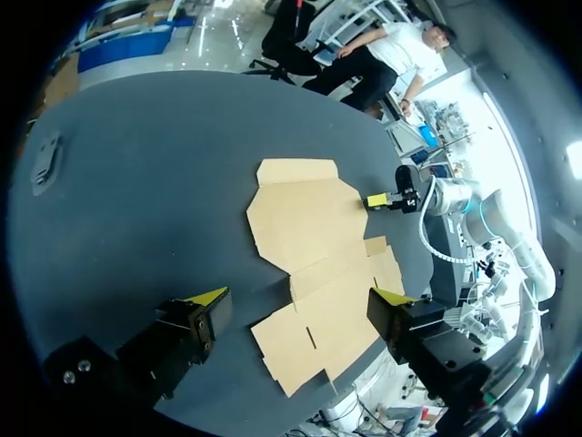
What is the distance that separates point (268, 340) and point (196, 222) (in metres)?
0.18

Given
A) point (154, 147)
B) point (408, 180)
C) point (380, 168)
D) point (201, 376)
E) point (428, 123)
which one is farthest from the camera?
point (428, 123)

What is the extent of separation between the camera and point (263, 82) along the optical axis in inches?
13.76

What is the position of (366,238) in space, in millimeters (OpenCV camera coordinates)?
(145, 30, 397)

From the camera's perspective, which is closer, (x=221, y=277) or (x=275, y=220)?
(x=221, y=277)

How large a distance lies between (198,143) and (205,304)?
249 millimetres

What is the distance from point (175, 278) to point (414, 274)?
603 millimetres

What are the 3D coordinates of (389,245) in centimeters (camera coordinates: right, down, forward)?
(22.9, 5.1, 45.0)

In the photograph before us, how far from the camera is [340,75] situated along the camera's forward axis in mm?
1066

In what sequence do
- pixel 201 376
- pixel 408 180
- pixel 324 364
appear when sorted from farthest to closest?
pixel 408 180 → pixel 324 364 → pixel 201 376

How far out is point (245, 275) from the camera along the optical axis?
9.23 inches

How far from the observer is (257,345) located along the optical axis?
21.4cm

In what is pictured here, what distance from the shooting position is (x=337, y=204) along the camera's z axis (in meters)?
0.37

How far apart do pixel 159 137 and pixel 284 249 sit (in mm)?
256

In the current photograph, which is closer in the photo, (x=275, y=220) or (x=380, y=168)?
(x=275, y=220)

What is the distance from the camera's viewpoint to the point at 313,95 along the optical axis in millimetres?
446

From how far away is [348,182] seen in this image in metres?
0.41

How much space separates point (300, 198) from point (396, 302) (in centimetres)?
25.4

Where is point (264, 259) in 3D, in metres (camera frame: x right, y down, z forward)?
(-0.049, 0.046, 0.256)

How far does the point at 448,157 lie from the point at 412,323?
4444 millimetres

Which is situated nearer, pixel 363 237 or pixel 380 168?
pixel 363 237

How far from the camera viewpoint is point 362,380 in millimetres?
1201

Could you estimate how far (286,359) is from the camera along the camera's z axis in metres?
0.23
